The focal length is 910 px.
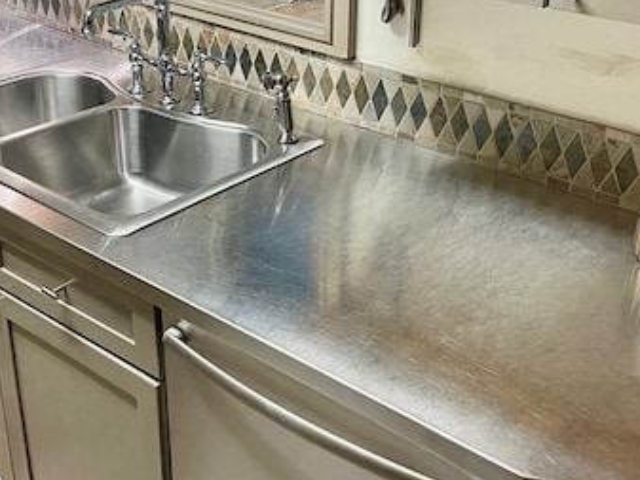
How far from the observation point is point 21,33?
2.40 m

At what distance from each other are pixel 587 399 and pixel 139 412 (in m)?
0.74

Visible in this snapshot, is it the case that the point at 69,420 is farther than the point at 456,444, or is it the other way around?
the point at 69,420

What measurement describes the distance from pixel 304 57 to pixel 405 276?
68 centimetres

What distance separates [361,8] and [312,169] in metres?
0.34

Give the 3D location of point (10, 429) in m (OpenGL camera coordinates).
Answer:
(-0.62, -0.38, -1.86)

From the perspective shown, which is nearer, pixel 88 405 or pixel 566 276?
pixel 566 276

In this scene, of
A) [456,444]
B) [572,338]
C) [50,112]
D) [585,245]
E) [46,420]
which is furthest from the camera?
[50,112]

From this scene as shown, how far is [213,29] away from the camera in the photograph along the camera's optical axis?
2009 mm

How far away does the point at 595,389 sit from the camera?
1128mm

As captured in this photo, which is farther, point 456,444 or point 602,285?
point 602,285

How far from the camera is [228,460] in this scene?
140 centimetres

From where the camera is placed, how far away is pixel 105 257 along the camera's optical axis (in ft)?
4.50

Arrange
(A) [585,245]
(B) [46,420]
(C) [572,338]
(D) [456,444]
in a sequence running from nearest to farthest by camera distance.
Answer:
(D) [456,444] < (C) [572,338] < (A) [585,245] < (B) [46,420]

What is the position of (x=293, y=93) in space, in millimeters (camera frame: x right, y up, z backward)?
(-57, 312, -1920)

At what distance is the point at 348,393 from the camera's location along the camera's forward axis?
1.12 m

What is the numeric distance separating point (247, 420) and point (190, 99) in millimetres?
877

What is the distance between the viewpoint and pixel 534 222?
4.94ft

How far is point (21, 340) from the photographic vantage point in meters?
1.70

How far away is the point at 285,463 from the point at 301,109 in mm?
854

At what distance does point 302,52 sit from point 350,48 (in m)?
0.13

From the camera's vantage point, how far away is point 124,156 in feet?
6.55

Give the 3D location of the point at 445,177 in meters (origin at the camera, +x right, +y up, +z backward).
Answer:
(0.23, 0.11, -1.65)
